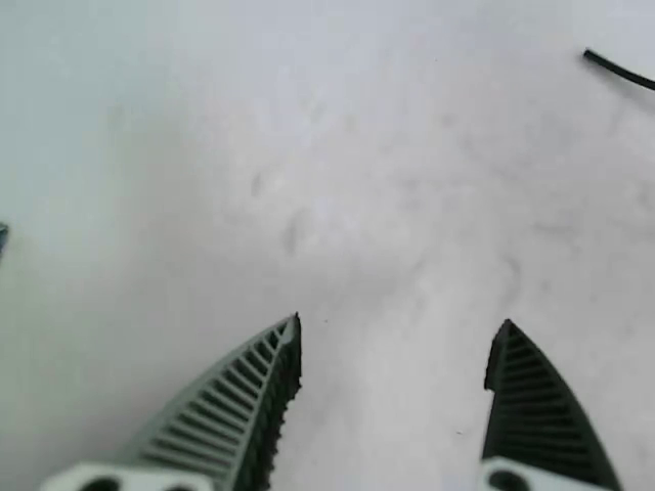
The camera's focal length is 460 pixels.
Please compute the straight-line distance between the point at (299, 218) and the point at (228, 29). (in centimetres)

10.2

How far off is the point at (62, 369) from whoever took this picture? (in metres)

0.180

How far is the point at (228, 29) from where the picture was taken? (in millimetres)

218

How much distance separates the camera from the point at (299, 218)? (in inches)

7.4

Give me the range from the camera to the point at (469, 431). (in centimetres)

15.7

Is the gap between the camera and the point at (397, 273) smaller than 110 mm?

No

